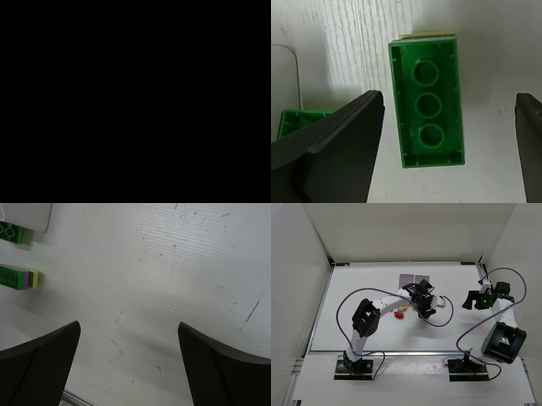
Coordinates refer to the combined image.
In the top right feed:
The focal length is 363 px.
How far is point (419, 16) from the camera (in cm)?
21.6
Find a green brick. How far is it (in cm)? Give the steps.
Position in the image: (428, 115)
Opposite edges: (422, 37), (433, 166)
Size in the image = √((433 − 422)² + (166 − 37)²) = 129 px
True size ≈ 6.5 cm
Depth = focal length × true size / size in the image = 363 × 6.5 / 129 = 18.3 cm
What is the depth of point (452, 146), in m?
0.18
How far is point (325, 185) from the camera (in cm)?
9.1
